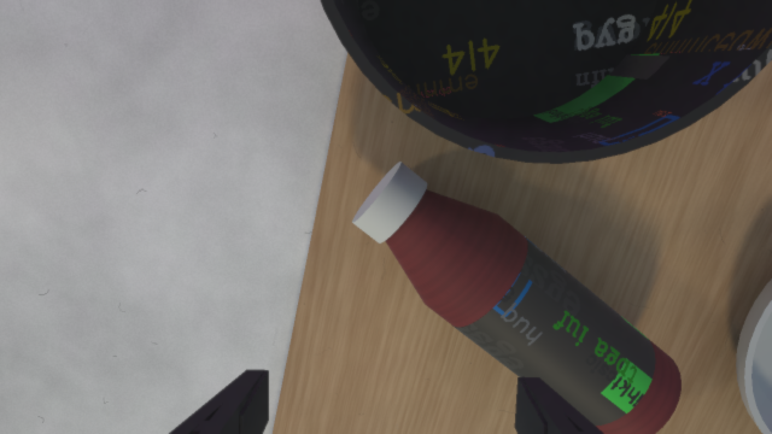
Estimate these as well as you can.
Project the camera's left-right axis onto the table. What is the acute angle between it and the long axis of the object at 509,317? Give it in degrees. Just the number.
39

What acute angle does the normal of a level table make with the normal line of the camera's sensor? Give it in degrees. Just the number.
16

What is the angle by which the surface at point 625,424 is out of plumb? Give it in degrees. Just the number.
74

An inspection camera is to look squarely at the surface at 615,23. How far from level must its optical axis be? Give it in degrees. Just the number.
90

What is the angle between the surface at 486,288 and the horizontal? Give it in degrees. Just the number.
6

